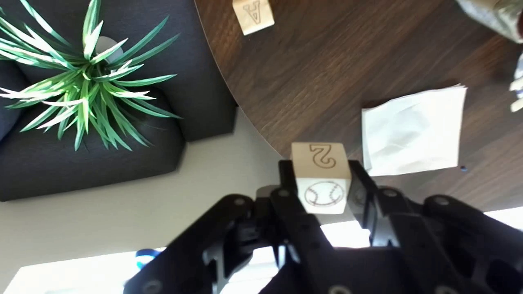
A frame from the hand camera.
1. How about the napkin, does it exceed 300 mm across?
no
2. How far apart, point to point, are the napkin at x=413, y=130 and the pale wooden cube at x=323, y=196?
roughly 285 mm
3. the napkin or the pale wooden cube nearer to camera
I'd say the pale wooden cube.
